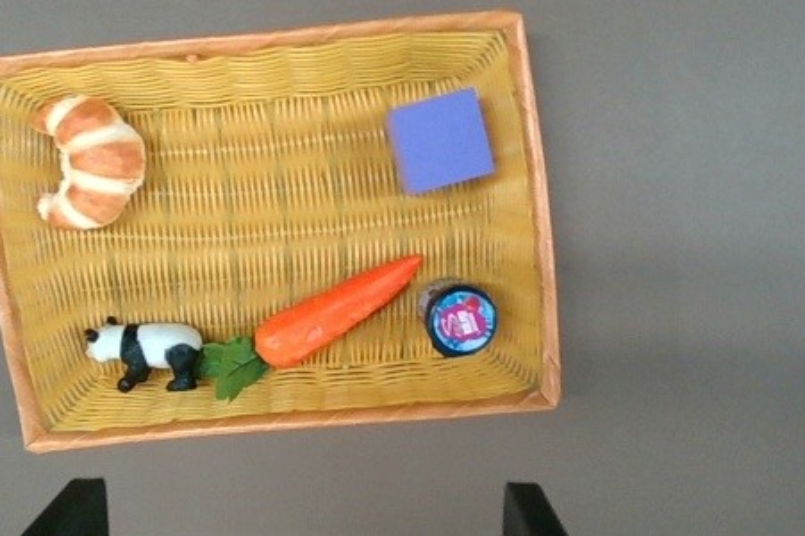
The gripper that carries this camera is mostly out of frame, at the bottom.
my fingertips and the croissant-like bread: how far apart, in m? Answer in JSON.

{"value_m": 0.396}

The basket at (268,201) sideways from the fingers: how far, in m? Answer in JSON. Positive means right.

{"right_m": -0.053}

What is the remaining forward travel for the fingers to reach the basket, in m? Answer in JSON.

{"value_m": 0.388}

